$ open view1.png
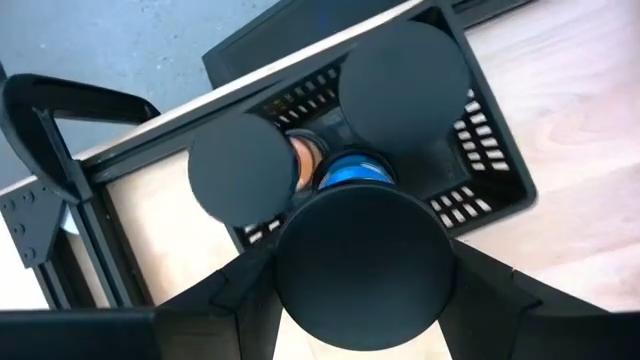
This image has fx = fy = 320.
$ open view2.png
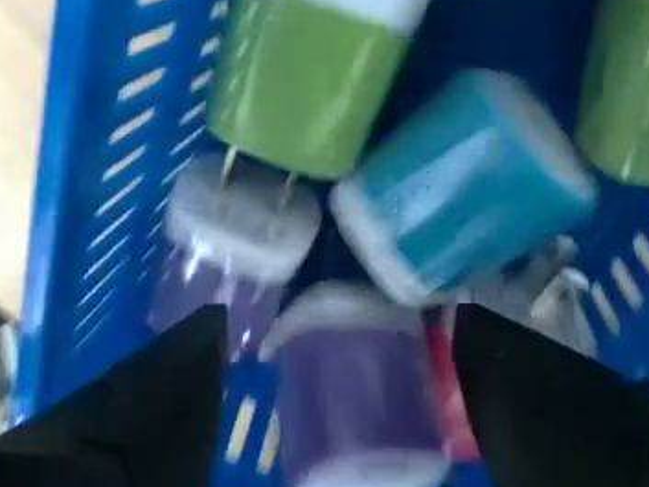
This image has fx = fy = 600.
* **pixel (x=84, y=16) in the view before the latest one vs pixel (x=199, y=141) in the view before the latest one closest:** Pixel (x=199, y=141) in the view before the latest one.
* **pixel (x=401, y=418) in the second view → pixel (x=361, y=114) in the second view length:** 2 inches.
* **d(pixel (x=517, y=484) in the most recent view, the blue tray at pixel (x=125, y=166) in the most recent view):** 3 inches.
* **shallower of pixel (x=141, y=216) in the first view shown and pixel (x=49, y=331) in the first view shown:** Pixel (x=49, y=331) in the first view shown.
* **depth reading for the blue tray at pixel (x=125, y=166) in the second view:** 4 inches.
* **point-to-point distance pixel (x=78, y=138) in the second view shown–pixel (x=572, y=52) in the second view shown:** 4 inches.
